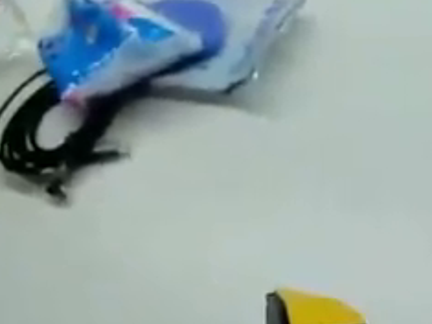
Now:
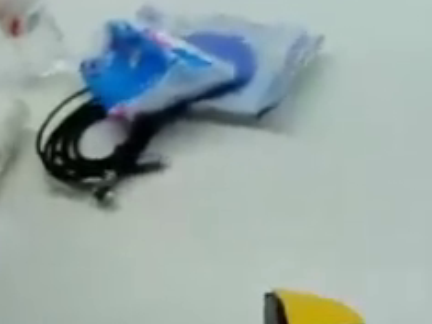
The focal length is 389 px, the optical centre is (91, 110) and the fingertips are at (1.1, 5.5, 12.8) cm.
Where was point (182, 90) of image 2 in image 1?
[139, 67]
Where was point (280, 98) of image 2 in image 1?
[251, 71]
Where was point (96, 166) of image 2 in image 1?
[51, 157]
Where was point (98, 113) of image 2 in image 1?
[53, 97]
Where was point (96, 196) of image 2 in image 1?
[48, 190]
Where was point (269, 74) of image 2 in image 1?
[240, 44]
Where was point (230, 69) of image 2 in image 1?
[196, 39]
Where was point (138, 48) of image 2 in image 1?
[95, 23]
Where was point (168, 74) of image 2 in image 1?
[121, 51]
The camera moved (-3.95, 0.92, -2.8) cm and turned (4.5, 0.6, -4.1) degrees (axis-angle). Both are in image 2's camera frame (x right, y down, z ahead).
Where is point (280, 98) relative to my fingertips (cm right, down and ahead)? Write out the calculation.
In image 1: (251, 71)
Lens distortion: too large to triangulate
Depth ≈ 26.0 cm
Right of the camera ≈ 13.8 cm
Down from the camera ≈ -0.9 cm
Offset = (right, down, depth) - fingertips = (13.8, -0.9, 26.0) - (1.1, 5.5, 12.8) = (12.7, -6.4, 13.2) cm
Between the fingers? no
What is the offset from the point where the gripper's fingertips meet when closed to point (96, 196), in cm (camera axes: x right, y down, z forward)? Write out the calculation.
In image 1: (48, 190)
Lens distortion: small
Corrected for the turn = (48, 190) rotated by (-4.5, -0.6, 4.1) degrees = (36, 219)
Shift in x = 36 - 96 = -60 px
Pixels from centre = 36 - 91 = -55 px
Depth = (focal length * move right - pixels from centre * move ahead) / shift = (389 * (-3.95) - (-55) * (-2.8)) / (-60) = (-1536.55 - 154) / (-60) = -1690.55 / (-60) = 28.2 cm
Right of the camera = (x - centre x) * depth / focal length = (96 - 91) * 28.2 / 389 = 0.4 cm
Down from the camera = (y - centre y) * depth / focal length = (196 - 110) * 28.2 / 389 = 6.2 cm
Offset = (right, down, depth) - fingertips = (0.4, 6.2, 28.2) - (1.1, 5.5, 12.8) = (-0.7, 0.7, 15.4) cm
Between the fingers? no
